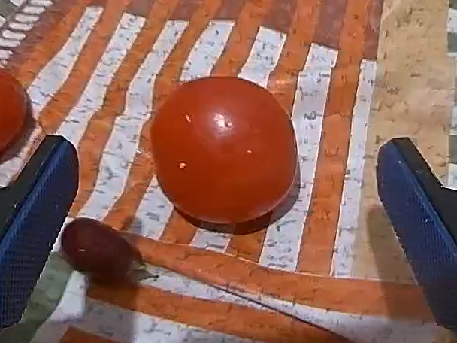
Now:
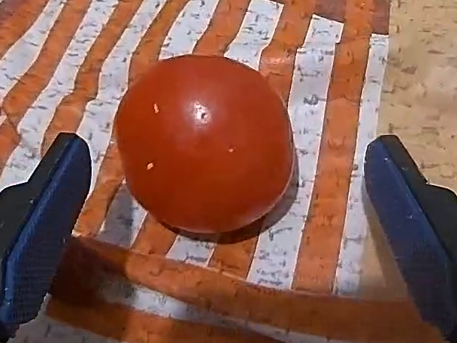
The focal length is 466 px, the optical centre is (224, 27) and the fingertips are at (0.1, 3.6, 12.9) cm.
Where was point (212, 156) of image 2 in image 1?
[232, 160]
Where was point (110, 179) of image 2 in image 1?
[138, 182]
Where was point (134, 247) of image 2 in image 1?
[161, 238]
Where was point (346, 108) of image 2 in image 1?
[340, 123]
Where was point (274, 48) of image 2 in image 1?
[279, 72]
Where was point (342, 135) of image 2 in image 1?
[336, 146]
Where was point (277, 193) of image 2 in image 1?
[282, 192]
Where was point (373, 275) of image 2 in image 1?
[364, 259]
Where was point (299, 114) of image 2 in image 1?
[301, 127]
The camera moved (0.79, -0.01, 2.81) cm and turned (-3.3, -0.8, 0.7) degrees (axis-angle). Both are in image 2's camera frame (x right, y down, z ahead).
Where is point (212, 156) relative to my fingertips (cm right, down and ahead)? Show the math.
Match in image 1: (232, 160)
Lens distortion: small
With the camera's turn undone = (232, 160) rotated by (3.3, 0.8, -0.7) degrees = (240, 131)
Parallax in x = 240 − 212 = 28 px
Pixels from centre = 240 − 224 = 16 px
Depth = (focal length × move right − pixels from centre × move ahead) ÷ parallax = (466 × 0.79 − 16 × 2.81) ÷ 28 = (368.14 − 44.96) ÷ 28 = 323.18 ÷ 28 = 11.5 cm
Right of the camera = (x − centre x) × depth ÷ focal length = (212 − 224) × 11.5 ÷ 466 = -0.3 cm
Down from the camera = (y − centre y) × depth ÷ focal length = (156 − 27) × 11.5 ÷ 466 = 3.2 cm
From the fingertips = (right, down, depth) − fingertips = (-0.3, 3.2, 11.5) − (0.1, 3.6, 12.9) = (-0.4, -0.4, -1.4) cm
Would the fingertips close on that exact spot? yes
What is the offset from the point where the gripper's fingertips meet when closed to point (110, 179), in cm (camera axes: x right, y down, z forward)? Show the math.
Match in image 1: (138, 182)
Lens distortion: noticeable, but triangulation still works here
With the camera's turn undone = (138, 182) rotated by (3.3, 0.8, -0.7) degrees = (148, 153)
Parallax in x = 148 − 110 = 38 px
Pixels from centre = 148 − 224 = -76 px
Depth = (focal length × move right − pixels from centre × move ahead) ÷ parallax = (466 × 0.79 − (-76) × 2.81) ÷ 38 = (368.14 − (-213.56)) ÷ 38 = 581.7 ÷ 38 = 15.3 cm
Right of the camera ≈ -4.0 cm
Down from the camera ≈ 5.3 cm
From the fingertips = (right, down, depth) − fingertips = (-4.0, 5.3, 15.3) − (0.1, 3.6, 12.9) = (-4.1, 1.7, 2.4) cm
Would the fingertips close on that exact spot? no
